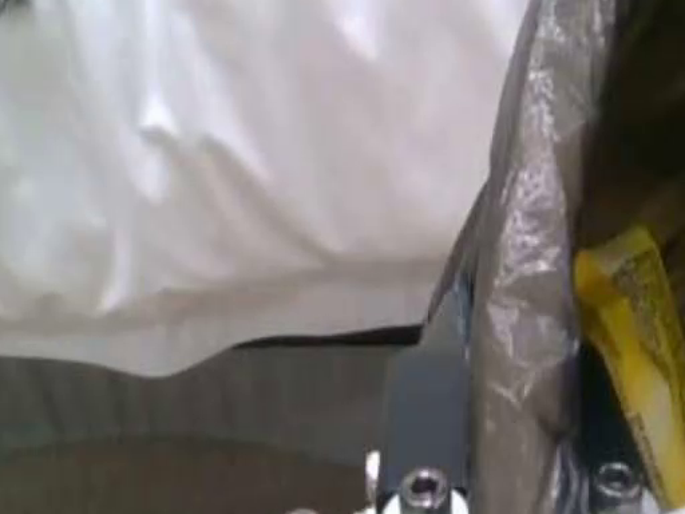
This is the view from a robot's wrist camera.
Input: Estimate the camera's range to the surface at 345,268. Answer in inches. Number only.
Output: 16.2
Input: From where the camera stands, is the surface at 471,23 or the surface at 329,273 closer?
Output: surface at 471,23
Input: What distance is the surface at 661,394 from the camera at (inches)? Number only.
Output: 7.9
Input: what is distance of the surface at 221,340 to the camera
Answer in inches. Number only.
Output: 17.9
Input: How far does the surface at 392,8 lie from the point of view of this shot (inches)? Number only.
Output: 12.6
Input: depth from camera for the surface at 181,68
Answer in inches. Number only.
Output: 13.1
Input: distance from the surface at 345,268 to the surface at 221,340 (inches)? Number only.
Output: 4.0
